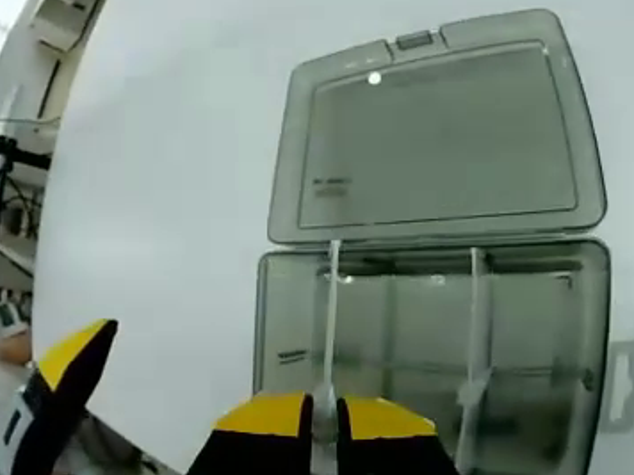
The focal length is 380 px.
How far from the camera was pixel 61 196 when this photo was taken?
0.521 meters

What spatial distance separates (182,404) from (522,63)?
0.339 m

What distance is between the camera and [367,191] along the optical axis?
0.613ft

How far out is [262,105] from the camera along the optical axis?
0.279m

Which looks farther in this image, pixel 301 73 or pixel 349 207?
pixel 301 73

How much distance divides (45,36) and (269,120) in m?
4.863

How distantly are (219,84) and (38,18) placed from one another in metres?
4.589

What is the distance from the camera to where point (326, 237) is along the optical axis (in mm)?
190

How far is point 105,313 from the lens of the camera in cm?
37.3

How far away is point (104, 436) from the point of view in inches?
33.25

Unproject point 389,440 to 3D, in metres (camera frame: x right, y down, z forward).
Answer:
(0.018, 0.051, 0.083)

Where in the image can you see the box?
[588,378]

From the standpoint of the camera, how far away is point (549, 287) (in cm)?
15.5

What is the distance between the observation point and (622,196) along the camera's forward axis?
0.139m

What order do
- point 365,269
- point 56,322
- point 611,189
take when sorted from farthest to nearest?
point 56,322 > point 365,269 > point 611,189

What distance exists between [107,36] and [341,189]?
2.174 feet

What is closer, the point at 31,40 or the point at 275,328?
the point at 275,328

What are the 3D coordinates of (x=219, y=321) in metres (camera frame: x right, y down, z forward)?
(-0.072, 0.062, 0.269)
